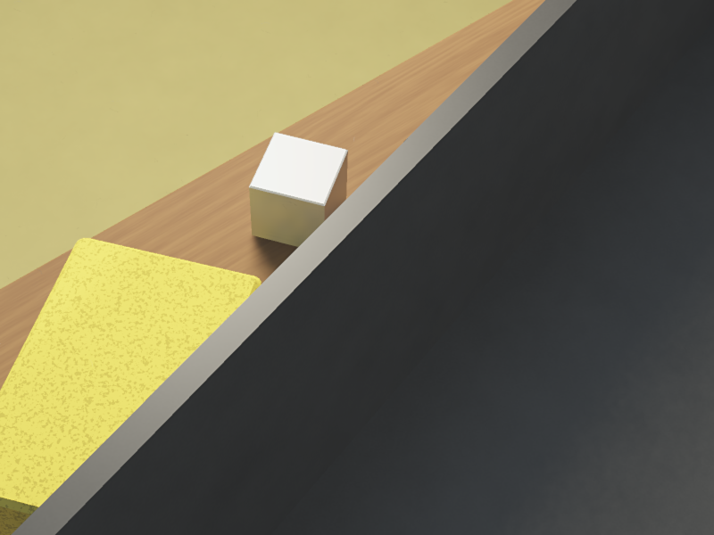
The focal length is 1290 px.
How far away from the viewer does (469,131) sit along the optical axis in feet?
1.236

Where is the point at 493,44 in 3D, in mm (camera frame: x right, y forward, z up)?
(59, 560, 97)

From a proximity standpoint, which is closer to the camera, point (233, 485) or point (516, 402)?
point (233, 485)

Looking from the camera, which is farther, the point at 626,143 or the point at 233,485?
the point at 626,143

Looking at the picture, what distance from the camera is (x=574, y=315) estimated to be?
46.9 cm

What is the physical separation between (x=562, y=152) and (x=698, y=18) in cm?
11.6

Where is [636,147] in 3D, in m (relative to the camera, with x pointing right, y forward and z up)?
(0.113, 0.521, 0.048)

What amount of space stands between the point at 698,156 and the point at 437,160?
0.191 m

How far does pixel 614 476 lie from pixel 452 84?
19.2 centimetres

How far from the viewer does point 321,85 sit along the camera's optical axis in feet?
4.579

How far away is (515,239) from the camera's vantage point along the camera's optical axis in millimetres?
479

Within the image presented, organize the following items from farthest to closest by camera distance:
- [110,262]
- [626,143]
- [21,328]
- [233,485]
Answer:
1. [626,143]
2. [21,328]
3. [110,262]
4. [233,485]

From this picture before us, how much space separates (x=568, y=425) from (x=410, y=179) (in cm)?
12.9

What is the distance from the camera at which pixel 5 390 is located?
0.399m

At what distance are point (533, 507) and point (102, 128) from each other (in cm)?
100.6

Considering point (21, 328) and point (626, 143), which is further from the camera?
point (626, 143)

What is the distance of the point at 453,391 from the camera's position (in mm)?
448

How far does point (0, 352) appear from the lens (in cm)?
45.6

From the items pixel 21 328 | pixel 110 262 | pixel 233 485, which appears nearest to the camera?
pixel 233 485

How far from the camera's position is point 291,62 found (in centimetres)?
141.5

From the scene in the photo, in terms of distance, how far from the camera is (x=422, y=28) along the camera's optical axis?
57.30 inches

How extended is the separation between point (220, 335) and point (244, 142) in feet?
3.402

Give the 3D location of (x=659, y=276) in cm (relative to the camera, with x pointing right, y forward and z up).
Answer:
(11.3, 48.1, -0.3)
